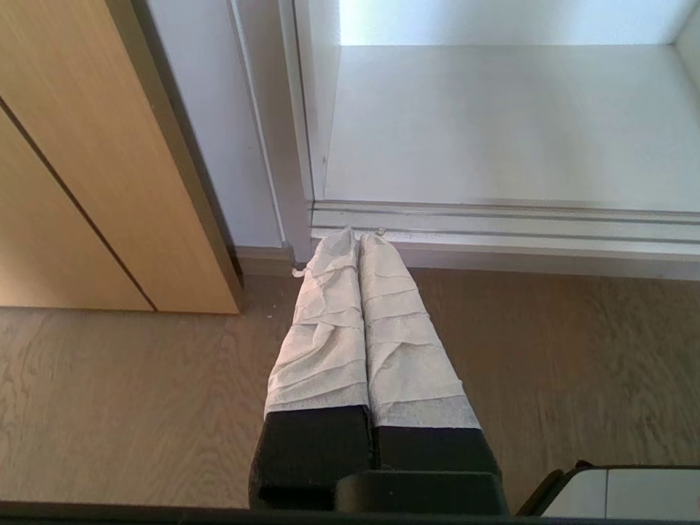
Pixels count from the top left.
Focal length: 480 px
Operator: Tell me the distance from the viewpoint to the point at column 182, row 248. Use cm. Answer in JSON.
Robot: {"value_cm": 65.1}
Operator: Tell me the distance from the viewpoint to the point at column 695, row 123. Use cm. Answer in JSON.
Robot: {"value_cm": 97.8}
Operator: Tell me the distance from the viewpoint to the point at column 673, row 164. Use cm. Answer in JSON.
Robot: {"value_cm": 92.2}
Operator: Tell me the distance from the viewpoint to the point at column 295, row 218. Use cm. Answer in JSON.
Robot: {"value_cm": 78.1}
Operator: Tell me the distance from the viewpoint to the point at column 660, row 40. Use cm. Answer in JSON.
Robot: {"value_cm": 110.6}
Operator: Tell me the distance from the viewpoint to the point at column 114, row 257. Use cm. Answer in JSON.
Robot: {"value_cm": 67.2}
